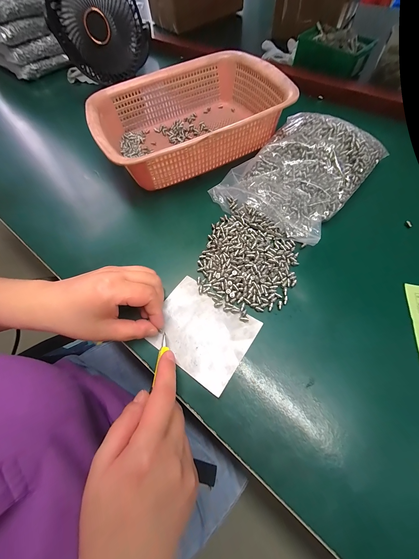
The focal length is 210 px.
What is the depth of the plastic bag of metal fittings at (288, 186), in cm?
30.1
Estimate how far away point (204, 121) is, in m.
0.308
